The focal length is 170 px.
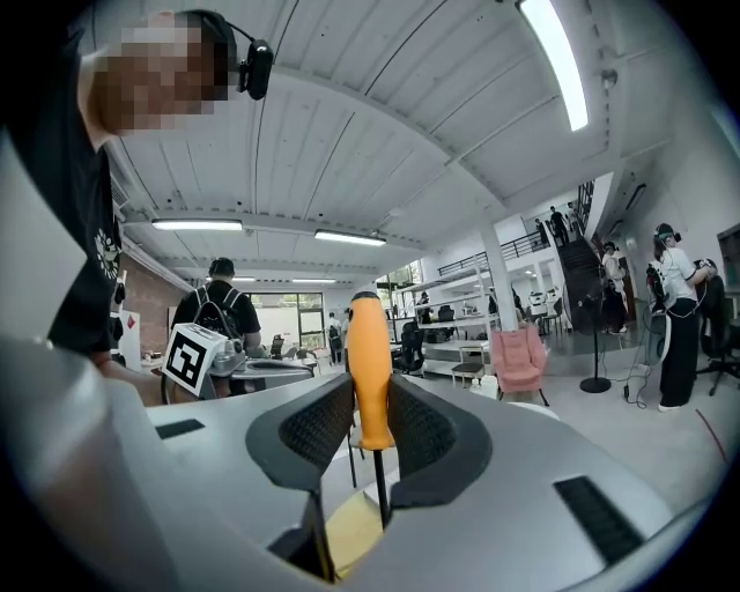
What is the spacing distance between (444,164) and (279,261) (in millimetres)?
4137

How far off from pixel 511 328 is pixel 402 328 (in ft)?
5.877

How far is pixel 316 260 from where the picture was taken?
4386 millimetres

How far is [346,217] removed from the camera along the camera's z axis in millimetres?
2726

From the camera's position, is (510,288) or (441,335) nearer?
(510,288)

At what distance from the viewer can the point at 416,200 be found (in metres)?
2.428

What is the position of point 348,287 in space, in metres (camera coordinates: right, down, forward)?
(-0.747, -0.097, 5.502)

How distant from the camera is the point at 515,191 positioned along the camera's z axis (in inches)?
83.22

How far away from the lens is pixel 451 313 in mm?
4334

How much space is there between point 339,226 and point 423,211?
146.3 cm

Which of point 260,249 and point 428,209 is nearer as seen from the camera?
point 428,209

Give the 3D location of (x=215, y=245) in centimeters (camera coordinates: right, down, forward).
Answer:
(-314.1, -89.7, 277.2)

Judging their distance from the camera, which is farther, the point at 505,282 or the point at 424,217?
the point at 424,217

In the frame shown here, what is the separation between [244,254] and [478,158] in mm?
4602

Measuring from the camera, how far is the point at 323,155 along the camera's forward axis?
151.9cm

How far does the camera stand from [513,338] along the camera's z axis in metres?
1.977

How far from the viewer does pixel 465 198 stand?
7.769ft
